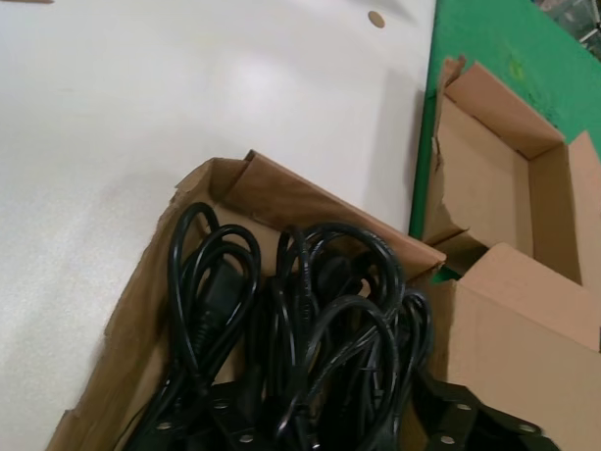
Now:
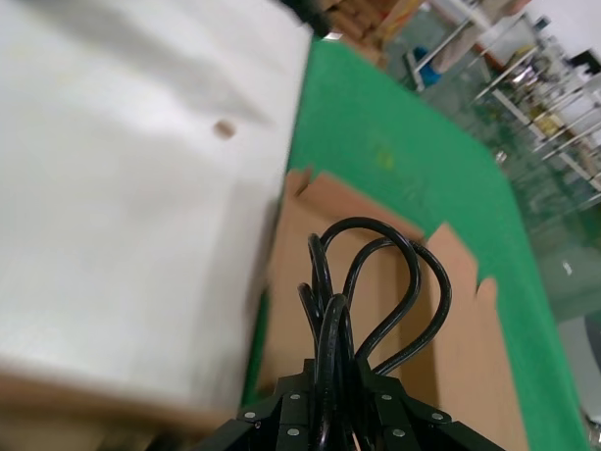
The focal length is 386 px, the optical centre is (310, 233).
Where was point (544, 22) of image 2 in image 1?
out of view
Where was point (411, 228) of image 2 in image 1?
[554, 130]
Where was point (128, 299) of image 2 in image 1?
[316, 151]
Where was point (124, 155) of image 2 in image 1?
[299, 29]
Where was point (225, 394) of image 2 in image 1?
hidden
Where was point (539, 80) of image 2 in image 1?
out of view
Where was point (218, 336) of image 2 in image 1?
[385, 197]
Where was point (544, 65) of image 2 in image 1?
out of view
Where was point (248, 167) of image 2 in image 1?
[398, 57]
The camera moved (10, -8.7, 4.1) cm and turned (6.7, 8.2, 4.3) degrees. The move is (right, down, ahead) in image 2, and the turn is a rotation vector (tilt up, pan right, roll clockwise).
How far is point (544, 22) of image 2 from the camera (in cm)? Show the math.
Match in image 1: out of view, so can't triangulate
Depth by eye ≈ 378.1 cm
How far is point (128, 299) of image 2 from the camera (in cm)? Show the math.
Match in image 1: (316, 151)
Lens distortion: small
With the camera's turn undone = (316, 151) rotated by (-6.7, -8.2, -4.3) degrees = (256, 199)
Parallax in x = 256 - 128 = 128 px
Pixels from centre = 256 - 310 = -54 px
Depth = (focal length * move right - pixels from centre * move ahead) / parallax = (386 * 10 - (-54) * 4.1) / 128 = (3860 - (-221.4)) / 128 = 4081.4 / 128 = 31.9 cm
